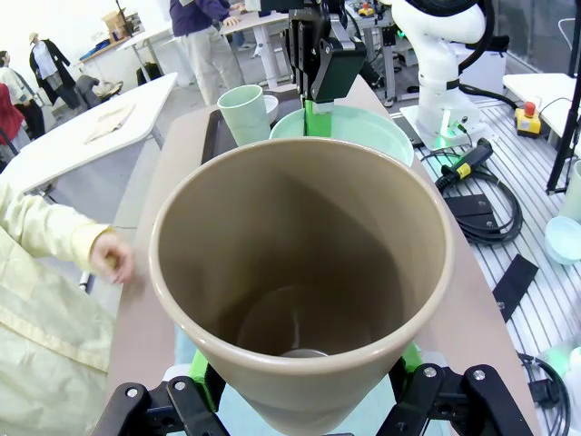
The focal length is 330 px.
Q1. Compare the depth of the spot at pixel [167, 115] and the spot at pixel [219, 65]; which is closer to the camera? Format: JSON
A1. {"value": "spot at pixel [219, 65]"}

Q2. Estimate the distance from the camera to the spot at pixel [113, 65]. Answer in feet. Format: JSON
A2. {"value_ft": 11.4}

Q3. How far are the spot at pixel [167, 115] and the spot at pixel [558, 320] from each other? Answer in feet. Format: JSON
A3. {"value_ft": 11.7}

Q4. which is deeper the spot at pixel [157, 140] or the spot at pixel [558, 320]
Format: JSON
A4. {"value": "spot at pixel [157, 140]"}

Q5. How far do you reckon the spot at pixel [157, 140] is from the spot at pixel [113, 65]? Answer in feet. Format: JSON
A5. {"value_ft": 10.6}

Q6. What's the distance to the spot at pixel [390, 64] from the camera position? Answer in feet. Format: JSON
A6. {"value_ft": 7.0}

Q7. Depth reading at the spot at pixel [434, 342]? Answer in feet. Format: JSON
A7. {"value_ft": 1.2}

